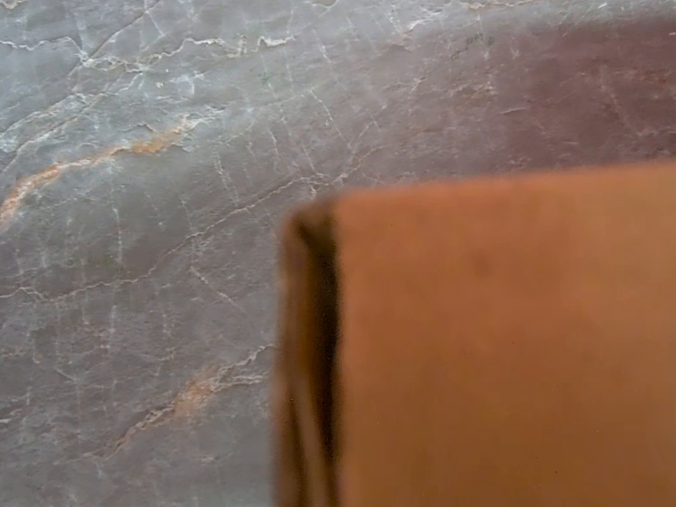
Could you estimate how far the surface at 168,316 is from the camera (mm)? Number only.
178
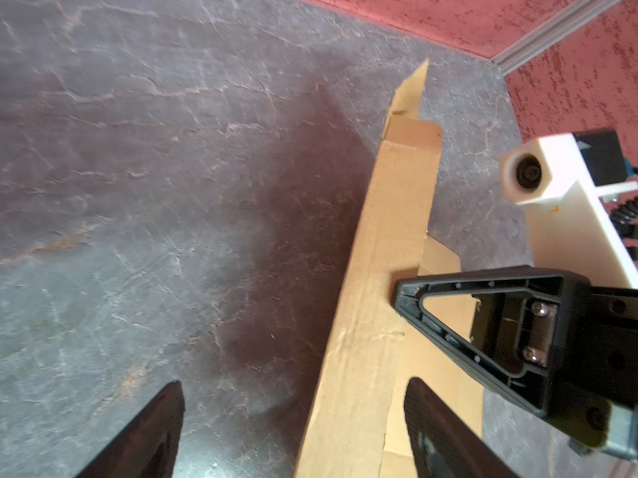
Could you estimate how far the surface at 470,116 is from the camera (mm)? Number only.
517
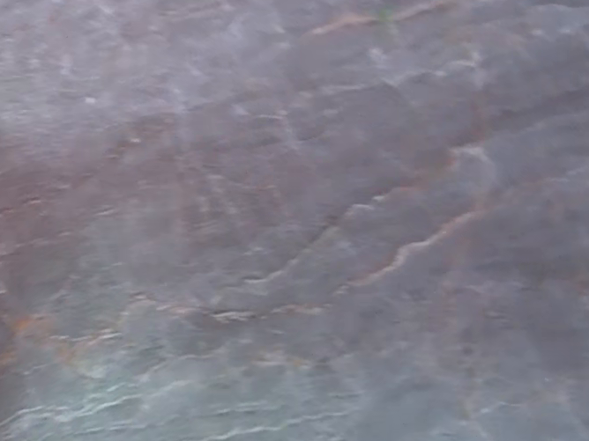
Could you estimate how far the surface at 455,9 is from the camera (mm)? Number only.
283
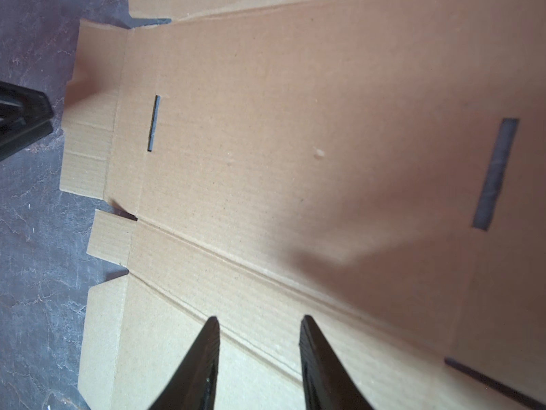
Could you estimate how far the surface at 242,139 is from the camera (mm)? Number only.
138
